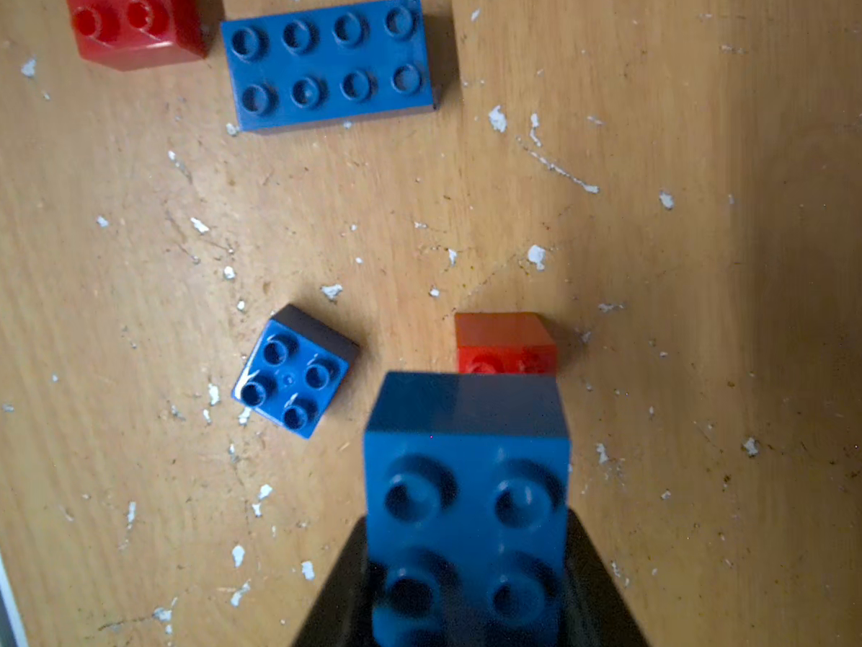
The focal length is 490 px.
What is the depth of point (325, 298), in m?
0.185
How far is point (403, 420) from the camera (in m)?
0.075
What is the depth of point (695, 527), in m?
0.205
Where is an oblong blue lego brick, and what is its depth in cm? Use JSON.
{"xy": [465, 480], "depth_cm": 7.3}
